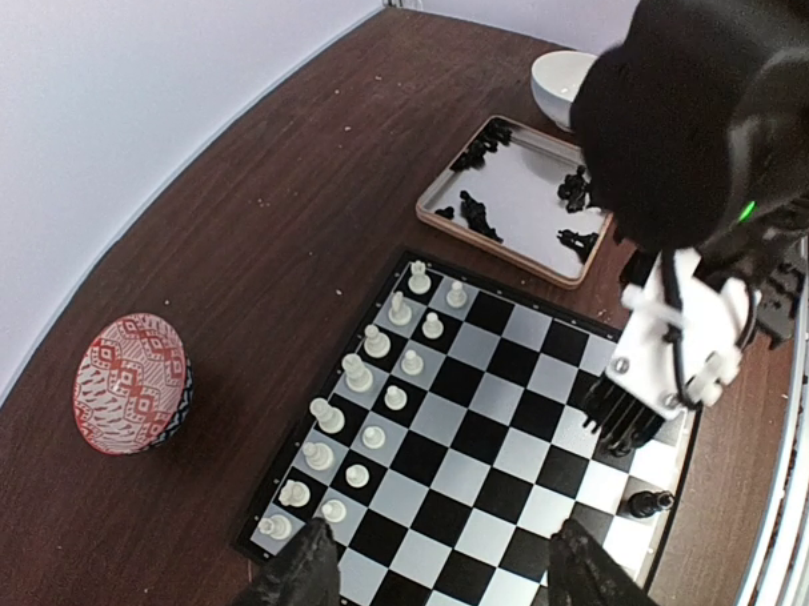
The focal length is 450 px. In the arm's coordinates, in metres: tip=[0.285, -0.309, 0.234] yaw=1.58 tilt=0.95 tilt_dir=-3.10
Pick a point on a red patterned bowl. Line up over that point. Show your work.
Red patterned bowl: pixel (135, 373)
Spot straight below the gripper: (454, 546)
Offset right in the picture: about -0.279 m
Offset up in the picture: about 0.116 m
Picture right, in the arm's axes = (cos(yaw), sin(yaw)) = (cos(1.58), sin(1.58)) = (-0.009, 1.000)
Picture up, in the arm's axes = (-sin(yaw), cos(yaw)) = (-1.000, -0.009)
Move = offset right * picture right + offset up * picture up = -0.279 * (-0.009, 1.000) + 0.116 * (-1.000, -0.009) = (-0.113, -0.280) m
Goal = tip + move = (0.285, -0.309) + (-0.113, -0.280) = (0.172, -0.589) m
Distance to move = sqrt((-0.113)^2 + (-0.280)^2) = 0.302 m
Lined up before the move (within 0.02 m)? 0.302 >= 0.02, so no
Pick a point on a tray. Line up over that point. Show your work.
Tray: pixel (520, 177)
Spot straight below the gripper: (454, 546)
Offset right in the picture: about 0.070 m
Offset up in the picture: about 0.344 m
Picture right, in the arm's axes = (cos(yaw), sin(yaw)) = (cos(1.58), sin(1.58)) = (-0.009, 1.000)
Picture up, in the arm's axes = (-sin(yaw), cos(yaw)) = (-1.000, -0.009)
Move = offset right * picture right + offset up * picture up = 0.070 * (-0.009, 1.000) + 0.344 * (-1.000, -0.009) = (-0.345, 0.067) m
Goal = tip + move = (0.285, -0.309) + (-0.345, 0.067) = (-0.060, -0.242) m
Distance to move = sqrt((-0.345)^2 + 0.067^2) = 0.351 m
Lined up before the move (within 0.02 m)? 0.351 >= 0.02, so no
